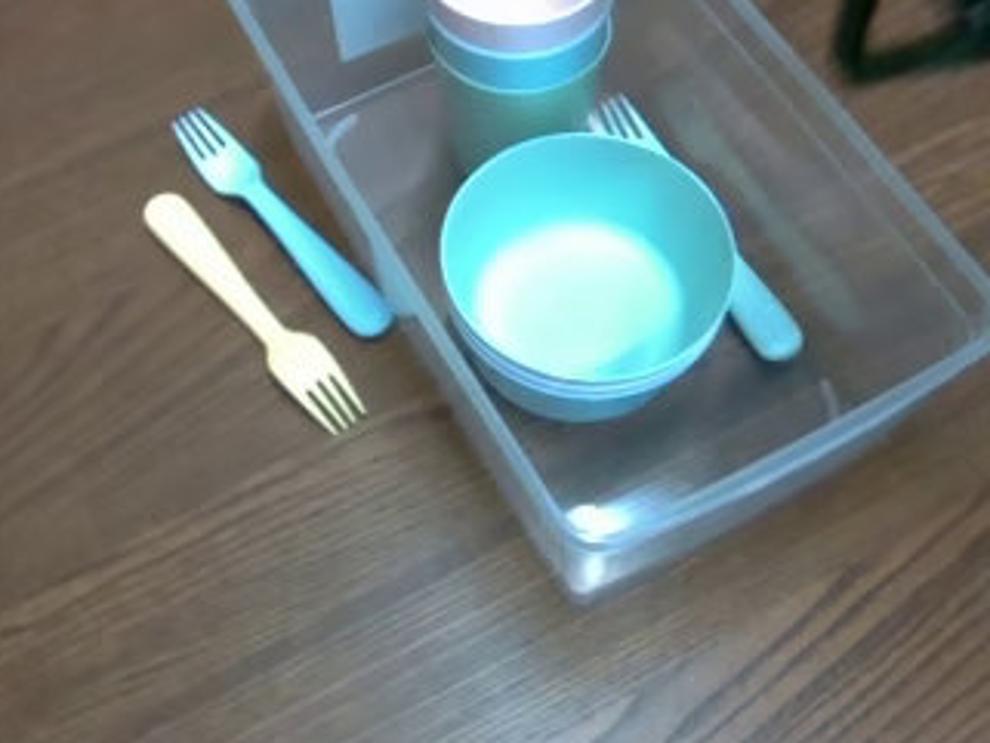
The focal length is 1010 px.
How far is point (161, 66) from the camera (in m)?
0.529
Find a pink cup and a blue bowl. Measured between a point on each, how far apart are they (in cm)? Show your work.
Pink cup: at (519, 10), depth ≈ 37.8 cm
Blue bowl: at (547, 69), depth ≈ 39.8 cm
Difference across the image ≈ 1.7 cm
Depth difference = 39.8 − 37.8 = 2.0 cm
Total distance = √(difference across the image² + depth difference²) = √(1.7² + 2.0²) = 2.6 cm
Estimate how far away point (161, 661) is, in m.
0.412
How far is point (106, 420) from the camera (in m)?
0.453
